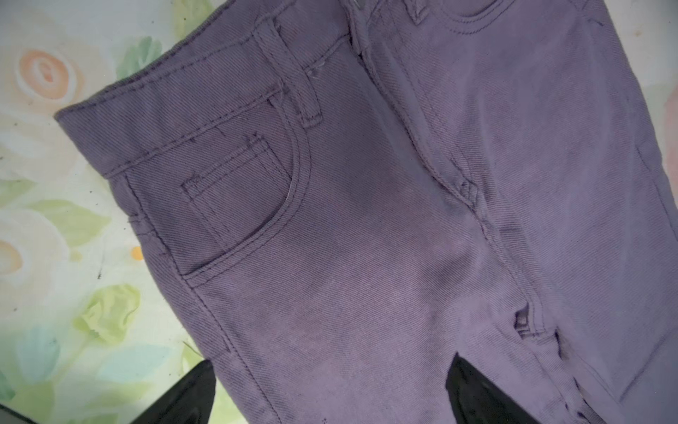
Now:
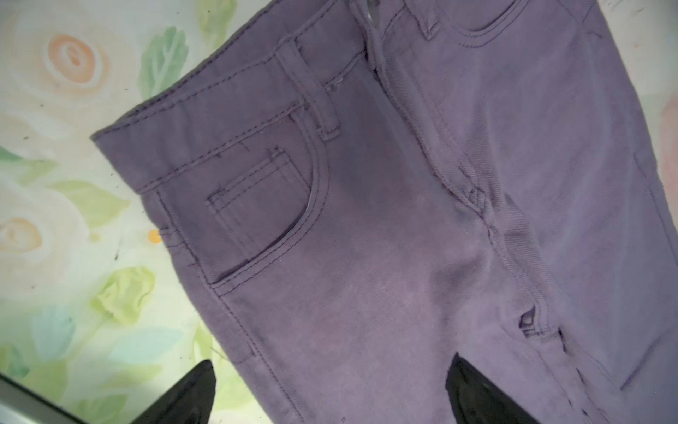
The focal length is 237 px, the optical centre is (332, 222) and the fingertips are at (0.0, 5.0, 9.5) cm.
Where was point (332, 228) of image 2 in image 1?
[313, 219]
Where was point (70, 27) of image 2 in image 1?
[41, 42]
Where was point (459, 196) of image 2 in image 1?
[449, 189]
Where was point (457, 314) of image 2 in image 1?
[446, 312]
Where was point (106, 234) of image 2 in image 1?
[87, 253]
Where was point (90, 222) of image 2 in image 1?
[71, 241]
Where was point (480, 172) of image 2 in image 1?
[472, 165]
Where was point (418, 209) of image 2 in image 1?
[405, 202]
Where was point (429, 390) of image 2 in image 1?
[416, 392]
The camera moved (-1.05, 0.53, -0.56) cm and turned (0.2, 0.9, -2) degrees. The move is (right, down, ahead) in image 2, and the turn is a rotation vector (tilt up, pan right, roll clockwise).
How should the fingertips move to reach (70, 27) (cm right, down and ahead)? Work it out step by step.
In image 1: (41, 42)
Lens distortion: small
Without the rotation = (41, 42) rotated by (-0.2, -0.9, 2) degrees = (39, 30)
Parallax in x = 39 − 70 = -31 px
Pixels from centre = 39 − 332 = -293 px
Depth = (focal length × move right − pixels from centre × move ahead) ÷ parallax = (237 × (-1.05) − (-293) × (-0.56)) ÷ (-31) = (-248.85 − 164.08) ÷ (-31) = -412.93 ÷ (-31) = 13.3 cm
Right of the camera ≈ -14.7 cm
Down from the camera ≈ -10.3 cm
From the fingertips = (right, down, depth) − fingertips = (-14.7, -10.3, 13.3) − (0.0, 5.0, 9.5) = (-14.7, -15.3, 3.8) cm
Between the fingers? no
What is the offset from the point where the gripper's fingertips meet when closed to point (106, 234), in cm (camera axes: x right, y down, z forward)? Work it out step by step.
In image 1: (87, 253)
Lens distortion: small
Without the rotation = (87, 253) rotated by (-0.2, -0.9, 2) degrees = (78, 246)
Parallax in x = 78 − 106 = -28 px
Pixels from centre = 78 − 332 = -254 px
Depth = (focal length × move right − pixels from centre × move ahead) ÷ parallax = (237 × (-1.05) − (-254) × (-0.56)) ÷ (-28) = (-248.85 − 142.24) ÷ (-28) = -391.09 ÷ (-28) = 14.0 cm
Right of the camera = (x − centre x) × depth ÷ focal length = (106 − 332) × 14.0 ÷ 237 = -13.4 cm
Down from the camera = (y − centre y) × depth ÷ focal length = (234 − 222) × 14.0 ÷ 237 = 0.7 cm
From the fingertips = (right, down, depth) − fingertips = (-13.4, 0.7, 14.0) − (0.0, 5.0, 9.5) = (-13.4, -4.3, 4.5) cm
Between the fingers? no
